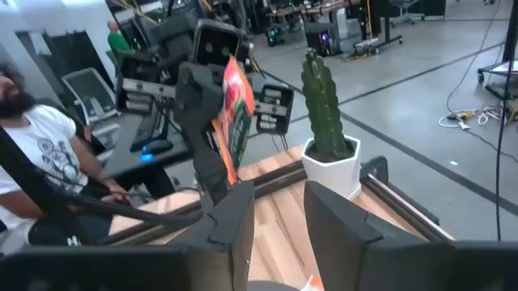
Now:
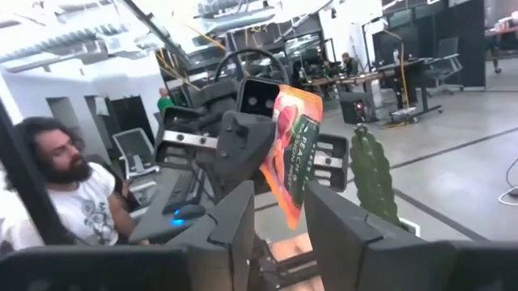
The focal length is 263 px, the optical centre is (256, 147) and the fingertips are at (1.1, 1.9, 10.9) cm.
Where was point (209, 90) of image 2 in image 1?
[164, 26]
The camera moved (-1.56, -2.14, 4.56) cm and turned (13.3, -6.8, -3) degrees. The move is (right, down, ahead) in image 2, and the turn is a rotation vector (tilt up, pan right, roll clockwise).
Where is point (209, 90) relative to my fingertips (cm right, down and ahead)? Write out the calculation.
In image 1: (164, 26)
Lens distortion: small
With the camera's turn undone = (164, 26) rotated by (-13.3, 6.8, 3) degrees = (207, 93)
Parallax in y = 93 - 90 = 3 px, too small to triangulate
Estimated depth: about 32.7 cm
Right of the camera = (x - centre x) * depth / focal length = (209 - 256) * 32.7 / 263 = -5.8 cm
Down from the camera = (y - centre y) * depth / focal length = (90 - 147) * 32.7 / 263 = -7.1 cm
From the fingertips = (right, down, depth) - fingertips = (-5.8, -7.1, 32.7) - (1.1, 1.9, 10.9) = (-6.9, -9.0, 21.8) cm
Is that point where the fingertips would close? no
